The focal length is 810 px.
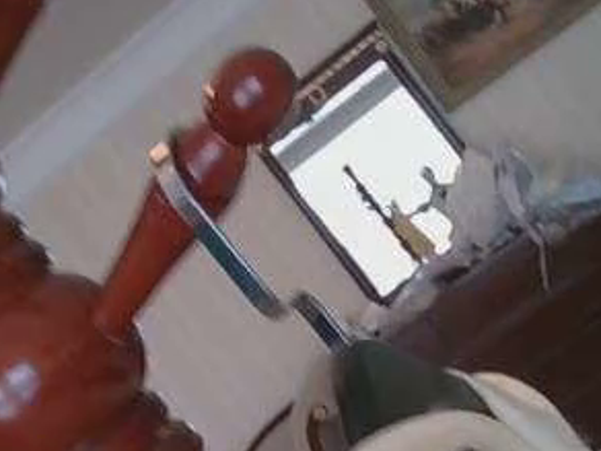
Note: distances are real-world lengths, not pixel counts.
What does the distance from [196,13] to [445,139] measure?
1193 millimetres

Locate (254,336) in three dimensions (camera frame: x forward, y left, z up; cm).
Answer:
(359.0, 20.8, -49.7)

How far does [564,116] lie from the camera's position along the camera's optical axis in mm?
3450

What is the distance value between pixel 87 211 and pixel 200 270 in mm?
594

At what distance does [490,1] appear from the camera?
344.0cm

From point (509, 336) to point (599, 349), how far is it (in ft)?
1.046

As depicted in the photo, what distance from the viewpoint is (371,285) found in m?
3.495

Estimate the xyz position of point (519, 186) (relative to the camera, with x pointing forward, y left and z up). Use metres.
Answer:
(3.012, -0.782, 0.135)

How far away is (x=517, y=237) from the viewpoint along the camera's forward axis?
9.926 ft

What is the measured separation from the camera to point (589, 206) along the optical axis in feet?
9.693

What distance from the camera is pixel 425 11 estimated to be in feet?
11.360

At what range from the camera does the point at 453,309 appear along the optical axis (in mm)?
3050

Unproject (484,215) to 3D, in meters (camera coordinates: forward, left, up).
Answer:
(3.094, -0.678, 0.033)

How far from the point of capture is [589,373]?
3.010 meters

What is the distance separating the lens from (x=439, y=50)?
346.4 cm

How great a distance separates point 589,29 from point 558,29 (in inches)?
4.77

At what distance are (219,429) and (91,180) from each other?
4.161 ft

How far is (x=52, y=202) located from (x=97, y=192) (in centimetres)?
22.4
